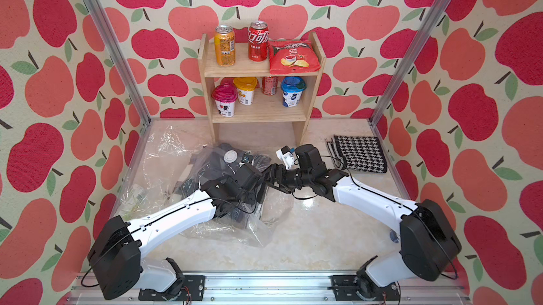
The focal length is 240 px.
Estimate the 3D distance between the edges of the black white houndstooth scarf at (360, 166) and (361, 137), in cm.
16.0
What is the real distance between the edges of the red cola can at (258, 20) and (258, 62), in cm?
12.6
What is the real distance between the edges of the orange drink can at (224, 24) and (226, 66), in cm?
12.3
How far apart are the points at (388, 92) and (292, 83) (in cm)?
52.1
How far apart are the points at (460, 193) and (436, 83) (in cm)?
38.6
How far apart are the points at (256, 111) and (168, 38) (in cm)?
45.3
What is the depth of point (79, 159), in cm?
77.3
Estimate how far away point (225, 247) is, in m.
0.84
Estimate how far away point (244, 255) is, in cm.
82.2
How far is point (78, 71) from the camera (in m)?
0.76
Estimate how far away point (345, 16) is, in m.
0.91
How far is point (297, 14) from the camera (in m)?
0.89
